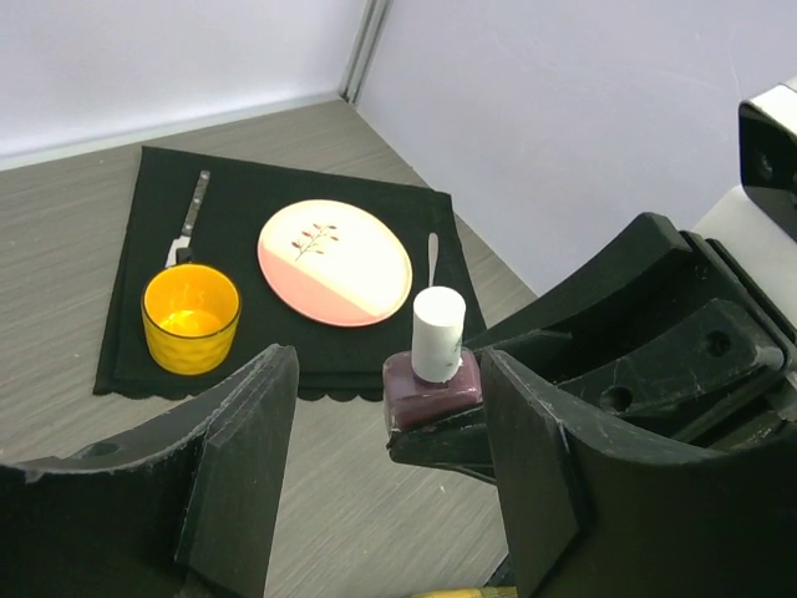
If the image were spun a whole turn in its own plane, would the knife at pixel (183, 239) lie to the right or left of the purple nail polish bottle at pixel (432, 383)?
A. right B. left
B.
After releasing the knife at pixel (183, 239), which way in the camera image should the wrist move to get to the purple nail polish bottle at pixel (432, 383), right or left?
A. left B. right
B.
